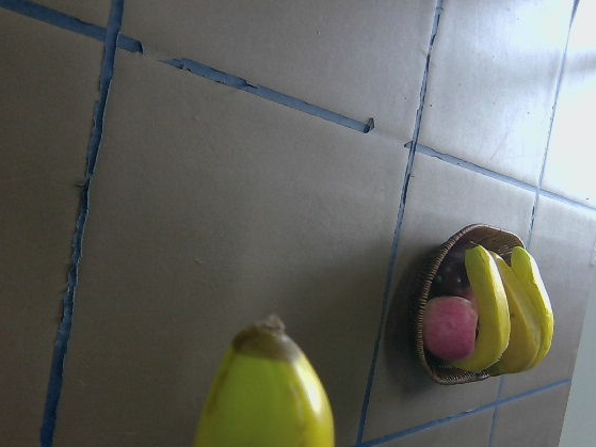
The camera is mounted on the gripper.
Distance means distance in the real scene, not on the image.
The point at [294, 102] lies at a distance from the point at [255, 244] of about 15 cm.
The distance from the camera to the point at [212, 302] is 46 cm.
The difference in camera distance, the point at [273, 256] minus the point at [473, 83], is -21 cm.
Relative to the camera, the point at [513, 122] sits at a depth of 80 cm.
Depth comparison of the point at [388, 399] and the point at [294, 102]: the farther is the point at [388, 399].
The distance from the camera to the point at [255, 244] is 48 cm.
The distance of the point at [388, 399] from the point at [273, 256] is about 30 cm.
